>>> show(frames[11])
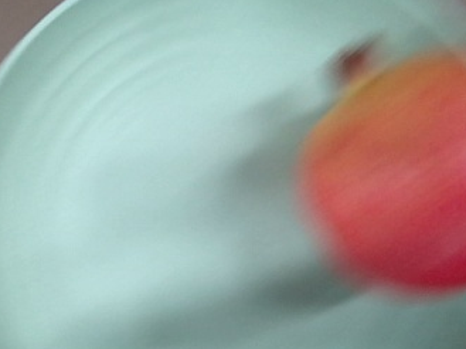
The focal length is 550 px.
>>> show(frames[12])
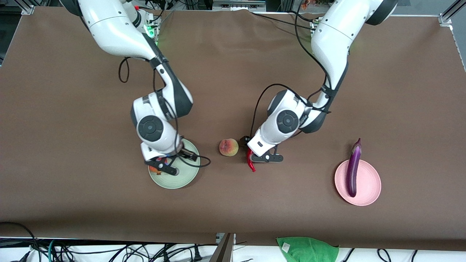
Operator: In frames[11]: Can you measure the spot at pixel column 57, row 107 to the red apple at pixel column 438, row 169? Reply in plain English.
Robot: The distance separating the spot at pixel column 57, row 107 and the red apple at pixel column 438, row 169 is roughly 140 mm.
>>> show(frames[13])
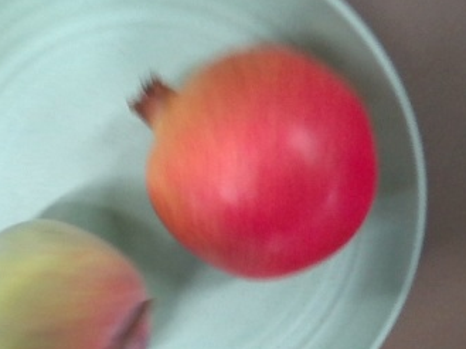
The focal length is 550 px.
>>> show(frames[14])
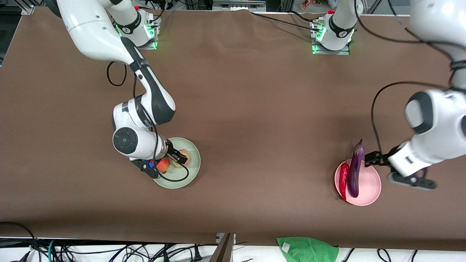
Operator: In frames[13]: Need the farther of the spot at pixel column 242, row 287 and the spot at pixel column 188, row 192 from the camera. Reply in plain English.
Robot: Out of the spot at pixel column 242, row 287 and the spot at pixel column 188, row 192, the one further from the camera is the spot at pixel column 242, row 287.
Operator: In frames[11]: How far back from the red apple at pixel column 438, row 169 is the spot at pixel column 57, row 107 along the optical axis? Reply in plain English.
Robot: The difference in camera distance, the spot at pixel column 57, row 107 minus the red apple at pixel column 438, row 169, is 52 mm.
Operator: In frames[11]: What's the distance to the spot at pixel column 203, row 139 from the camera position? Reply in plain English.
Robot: From the lens, the spot at pixel column 203, row 139 is about 229 mm away.
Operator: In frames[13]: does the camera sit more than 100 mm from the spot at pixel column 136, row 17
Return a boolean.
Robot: True
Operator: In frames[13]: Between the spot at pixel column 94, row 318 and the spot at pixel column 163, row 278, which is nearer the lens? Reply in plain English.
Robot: Between the spot at pixel column 163, row 278 and the spot at pixel column 94, row 318, the one more in the foreground is the spot at pixel column 94, row 318.
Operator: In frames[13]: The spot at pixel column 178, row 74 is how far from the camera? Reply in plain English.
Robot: Measured from the camera, the spot at pixel column 178, row 74 is 226 mm away.
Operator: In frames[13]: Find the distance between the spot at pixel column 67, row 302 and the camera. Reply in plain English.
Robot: The depth of the spot at pixel column 67, row 302 is 167 mm.
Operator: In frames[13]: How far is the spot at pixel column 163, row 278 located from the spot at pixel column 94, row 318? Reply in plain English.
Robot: The 3D distance between the spot at pixel column 163, row 278 and the spot at pixel column 94, row 318 comes to 72 mm.
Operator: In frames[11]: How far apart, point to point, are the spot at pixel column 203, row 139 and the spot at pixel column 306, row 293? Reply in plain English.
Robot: Measured point to point, the spot at pixel column 203, row 139 and the spot at pixel column 306, row 293 are 78 mm apart.
